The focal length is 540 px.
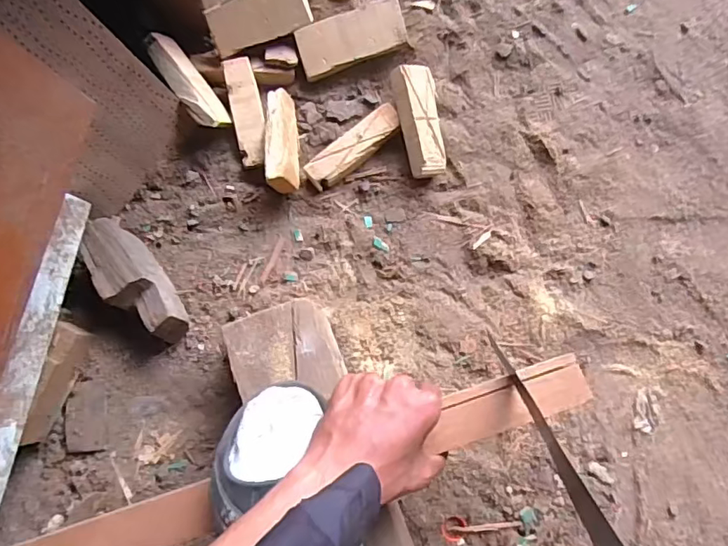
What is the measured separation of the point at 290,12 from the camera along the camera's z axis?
61.0 cm

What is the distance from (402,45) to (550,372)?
1.339 feet

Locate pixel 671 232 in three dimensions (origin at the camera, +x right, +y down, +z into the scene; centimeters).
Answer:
(34.6, -4.6, 63.0)

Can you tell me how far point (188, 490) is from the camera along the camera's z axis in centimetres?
48.1

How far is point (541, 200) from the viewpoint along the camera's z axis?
63.6 cm

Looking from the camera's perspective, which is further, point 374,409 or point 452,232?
point 452,232

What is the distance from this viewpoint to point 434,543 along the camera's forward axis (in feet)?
1.908

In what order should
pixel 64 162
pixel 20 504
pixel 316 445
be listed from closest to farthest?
1. pixel 316 445
2. pixel 64 162
3. pixel 20 504

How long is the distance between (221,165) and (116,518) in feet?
1.258

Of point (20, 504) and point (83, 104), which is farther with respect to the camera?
point (20, 504)

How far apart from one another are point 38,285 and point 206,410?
0.721 feet

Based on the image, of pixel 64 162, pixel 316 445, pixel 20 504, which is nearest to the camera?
pixel 316 445

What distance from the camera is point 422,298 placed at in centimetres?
62.2

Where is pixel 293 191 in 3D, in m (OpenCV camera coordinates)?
(-0.081, -0.093, 0.612)

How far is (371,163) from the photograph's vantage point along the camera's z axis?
634 mm

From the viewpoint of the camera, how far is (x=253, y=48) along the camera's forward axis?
61.9 cm

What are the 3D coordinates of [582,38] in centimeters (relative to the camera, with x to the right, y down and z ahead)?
(25.9, -27.9, 65.7)

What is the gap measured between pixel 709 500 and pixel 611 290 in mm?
241

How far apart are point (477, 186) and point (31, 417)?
560mm

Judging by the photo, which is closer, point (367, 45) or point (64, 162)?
point (64, 162)

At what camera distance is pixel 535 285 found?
2.057ft

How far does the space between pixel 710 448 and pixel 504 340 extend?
24.5 centimetres

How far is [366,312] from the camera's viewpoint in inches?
24.28
